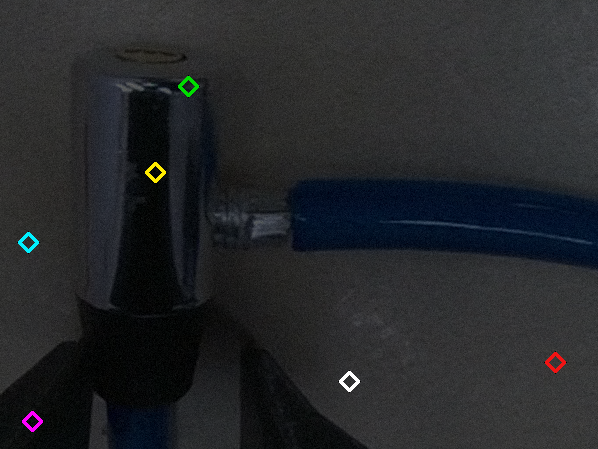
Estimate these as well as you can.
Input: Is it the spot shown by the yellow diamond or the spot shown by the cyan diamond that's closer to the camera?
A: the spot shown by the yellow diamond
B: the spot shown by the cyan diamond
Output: A
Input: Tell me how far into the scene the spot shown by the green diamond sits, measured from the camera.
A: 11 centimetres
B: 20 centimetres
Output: A
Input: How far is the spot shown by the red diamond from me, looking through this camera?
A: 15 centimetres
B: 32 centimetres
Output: A
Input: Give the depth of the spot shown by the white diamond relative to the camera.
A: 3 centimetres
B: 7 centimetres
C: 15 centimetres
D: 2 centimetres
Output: C
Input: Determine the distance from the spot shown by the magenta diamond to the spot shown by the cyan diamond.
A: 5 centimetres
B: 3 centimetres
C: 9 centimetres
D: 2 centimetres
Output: A
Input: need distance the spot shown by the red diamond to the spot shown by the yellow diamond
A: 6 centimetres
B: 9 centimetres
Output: B
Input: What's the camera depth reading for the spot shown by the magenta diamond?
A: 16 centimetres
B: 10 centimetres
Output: B
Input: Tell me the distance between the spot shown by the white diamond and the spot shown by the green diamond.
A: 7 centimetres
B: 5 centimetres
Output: A
